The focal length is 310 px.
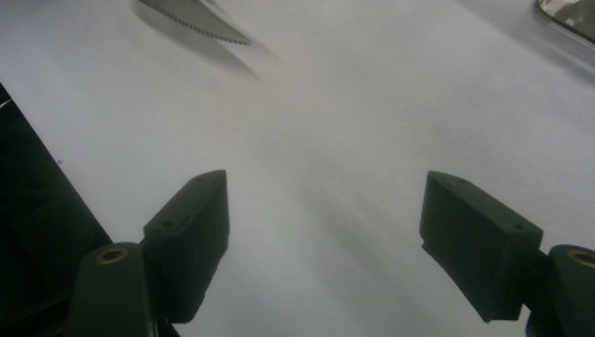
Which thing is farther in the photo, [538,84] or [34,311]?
[34,311]

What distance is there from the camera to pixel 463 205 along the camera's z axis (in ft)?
0.255

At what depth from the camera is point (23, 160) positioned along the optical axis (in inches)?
9.28

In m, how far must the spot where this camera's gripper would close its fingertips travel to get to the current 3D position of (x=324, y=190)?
0.051

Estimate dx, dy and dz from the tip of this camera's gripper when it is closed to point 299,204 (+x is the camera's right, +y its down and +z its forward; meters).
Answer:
(-0.007, 0.012, 0.050)

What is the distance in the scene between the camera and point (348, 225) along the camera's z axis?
157mm

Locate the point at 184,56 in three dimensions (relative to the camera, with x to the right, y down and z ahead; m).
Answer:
(-0.071, -0.071, 0.192)

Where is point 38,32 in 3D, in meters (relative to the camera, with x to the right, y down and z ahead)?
(-0.178, -0.093, 0.208)

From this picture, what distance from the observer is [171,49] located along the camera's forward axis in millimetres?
195

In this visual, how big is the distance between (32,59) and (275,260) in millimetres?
210

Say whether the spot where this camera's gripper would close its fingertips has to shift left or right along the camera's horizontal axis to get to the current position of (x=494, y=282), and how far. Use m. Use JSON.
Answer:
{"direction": "right", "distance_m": 0.036}

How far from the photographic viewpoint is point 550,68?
168 millimetres

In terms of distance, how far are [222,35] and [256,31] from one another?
0.022 meters

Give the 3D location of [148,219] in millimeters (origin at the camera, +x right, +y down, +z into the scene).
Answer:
(-81, 28, 166)

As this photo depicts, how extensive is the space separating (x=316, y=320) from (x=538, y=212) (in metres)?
0.122

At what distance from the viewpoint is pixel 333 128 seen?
6.74 inches

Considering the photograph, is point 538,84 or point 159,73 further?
point 159,73

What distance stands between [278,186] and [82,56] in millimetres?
160

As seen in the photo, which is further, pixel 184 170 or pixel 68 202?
pixel 68 202

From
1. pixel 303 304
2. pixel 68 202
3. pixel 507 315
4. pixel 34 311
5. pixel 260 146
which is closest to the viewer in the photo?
pixel 507 315

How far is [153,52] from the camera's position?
0.195 meters

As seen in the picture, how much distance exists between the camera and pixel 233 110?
0.590 ft

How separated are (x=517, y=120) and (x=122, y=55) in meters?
0.239

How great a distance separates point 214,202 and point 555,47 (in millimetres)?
205

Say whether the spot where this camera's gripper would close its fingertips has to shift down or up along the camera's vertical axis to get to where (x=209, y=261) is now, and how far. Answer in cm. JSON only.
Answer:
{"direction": "down", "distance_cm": 1.9}

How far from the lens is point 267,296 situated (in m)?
0.152

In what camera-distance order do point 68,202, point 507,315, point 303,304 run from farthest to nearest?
1. point 68,202
2. point 303,304
3. point 507,315
